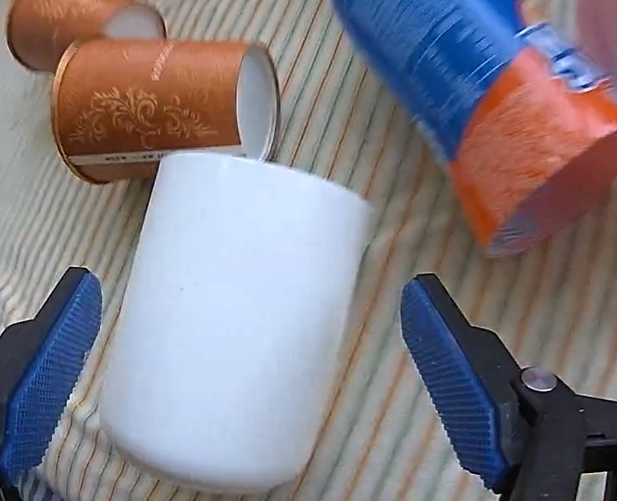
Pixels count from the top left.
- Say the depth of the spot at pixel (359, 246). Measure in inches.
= 5.8
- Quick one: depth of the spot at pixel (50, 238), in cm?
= 25.2
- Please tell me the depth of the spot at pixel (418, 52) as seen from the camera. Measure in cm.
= 14.0
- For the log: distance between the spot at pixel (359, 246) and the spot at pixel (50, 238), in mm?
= 190
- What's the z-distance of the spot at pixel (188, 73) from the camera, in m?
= 0.173
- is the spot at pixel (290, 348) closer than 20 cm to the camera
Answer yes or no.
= Yes.
